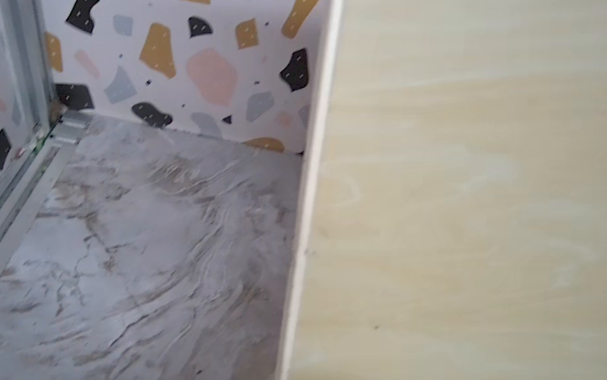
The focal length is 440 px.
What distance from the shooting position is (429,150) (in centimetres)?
17.4

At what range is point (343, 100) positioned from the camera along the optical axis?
15.8cm

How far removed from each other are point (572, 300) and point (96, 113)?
0.482 metres

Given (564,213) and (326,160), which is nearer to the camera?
(326,160)

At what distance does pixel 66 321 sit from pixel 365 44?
0.914 feet

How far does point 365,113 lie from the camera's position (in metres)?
0.162

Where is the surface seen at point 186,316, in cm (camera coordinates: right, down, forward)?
(-9.4, 9.4, 33.3)

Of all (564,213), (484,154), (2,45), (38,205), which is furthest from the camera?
(2,45)

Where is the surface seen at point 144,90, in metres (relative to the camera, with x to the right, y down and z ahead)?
(-0.183, -0.104, 0.500)

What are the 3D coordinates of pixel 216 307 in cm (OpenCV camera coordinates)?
(-7.2, 9.0, 34.6)

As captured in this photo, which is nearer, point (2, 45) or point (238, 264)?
point (238, 264)

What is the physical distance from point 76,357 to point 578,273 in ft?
0.970

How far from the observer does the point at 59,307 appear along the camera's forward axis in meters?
0.308

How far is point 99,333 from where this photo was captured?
301 millimetres

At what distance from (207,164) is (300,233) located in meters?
0.328

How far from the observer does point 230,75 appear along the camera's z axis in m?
0.498

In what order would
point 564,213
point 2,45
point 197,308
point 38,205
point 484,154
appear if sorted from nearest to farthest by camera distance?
point 484,154
point 564,213
point 197,308
point 38,205
point 2,45

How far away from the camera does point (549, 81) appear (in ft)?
0.591

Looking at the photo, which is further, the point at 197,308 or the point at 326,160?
the point at 197,308

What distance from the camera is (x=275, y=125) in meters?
0.535

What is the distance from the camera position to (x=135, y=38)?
0.467m

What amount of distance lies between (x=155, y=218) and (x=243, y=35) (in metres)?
0.199

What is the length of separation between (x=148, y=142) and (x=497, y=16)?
1.285 feet
